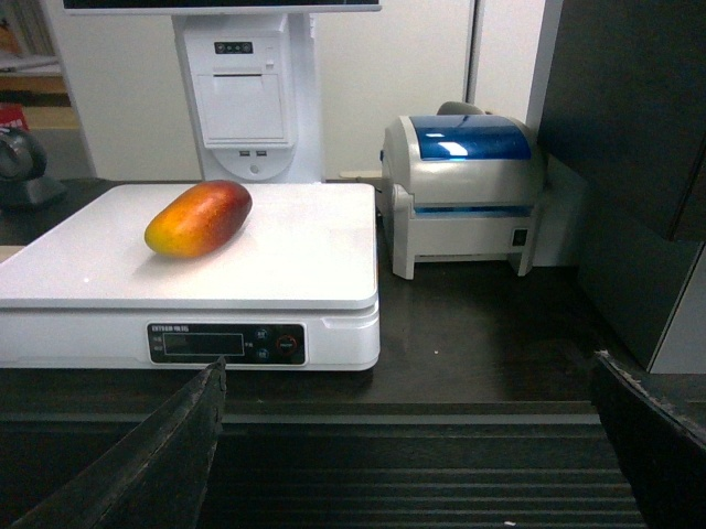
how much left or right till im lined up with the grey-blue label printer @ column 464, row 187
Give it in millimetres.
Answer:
right: 102 millimetres
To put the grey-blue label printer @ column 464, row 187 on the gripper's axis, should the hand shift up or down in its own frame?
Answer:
down
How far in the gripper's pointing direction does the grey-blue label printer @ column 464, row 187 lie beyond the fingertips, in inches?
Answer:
16.1 inches
